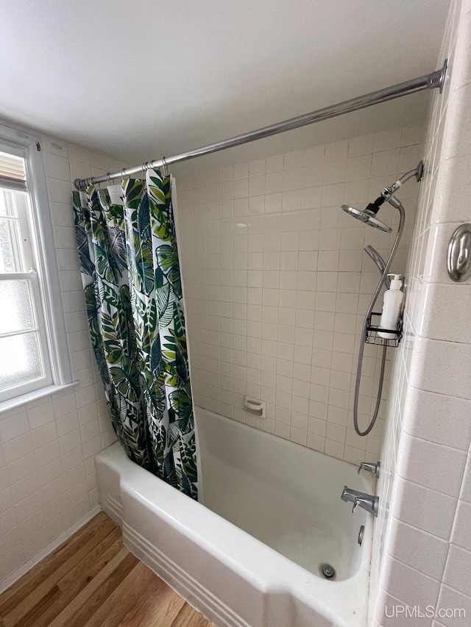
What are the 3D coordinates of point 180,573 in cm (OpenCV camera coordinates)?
(-26, 123, 123)

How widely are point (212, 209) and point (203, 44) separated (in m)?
1.08

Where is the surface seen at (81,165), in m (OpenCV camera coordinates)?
(-0.86, -0.83, 1.46)

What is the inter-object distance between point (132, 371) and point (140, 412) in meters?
0.26

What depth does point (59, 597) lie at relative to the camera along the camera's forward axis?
1247 millimetres

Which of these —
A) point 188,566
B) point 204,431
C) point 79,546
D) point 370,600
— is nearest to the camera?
point 370,600

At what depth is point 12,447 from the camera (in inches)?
50.3

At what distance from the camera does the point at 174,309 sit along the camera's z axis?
4.04ft

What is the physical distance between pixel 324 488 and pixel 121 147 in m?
2.38

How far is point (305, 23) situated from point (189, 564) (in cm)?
201

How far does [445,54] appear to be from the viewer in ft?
2.12

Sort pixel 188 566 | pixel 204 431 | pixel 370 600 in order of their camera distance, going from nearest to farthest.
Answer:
pixel 370 600
pixel 188 566
pixel 204 431

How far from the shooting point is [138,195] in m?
1.23

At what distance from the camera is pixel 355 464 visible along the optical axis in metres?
1.59

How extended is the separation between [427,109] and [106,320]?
1.77 meters

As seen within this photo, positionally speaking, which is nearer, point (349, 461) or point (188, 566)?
point (188, 566)

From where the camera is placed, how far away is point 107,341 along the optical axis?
1.45m

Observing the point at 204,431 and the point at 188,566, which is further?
the point at 204,431

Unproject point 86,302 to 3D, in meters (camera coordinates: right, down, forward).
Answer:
(-0.85, -0.06, 1.49)

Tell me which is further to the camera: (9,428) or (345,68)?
(9,428)

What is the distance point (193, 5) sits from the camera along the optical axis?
2.14 feet

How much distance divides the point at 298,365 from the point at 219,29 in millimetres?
1545

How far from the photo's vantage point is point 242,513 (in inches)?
67.1
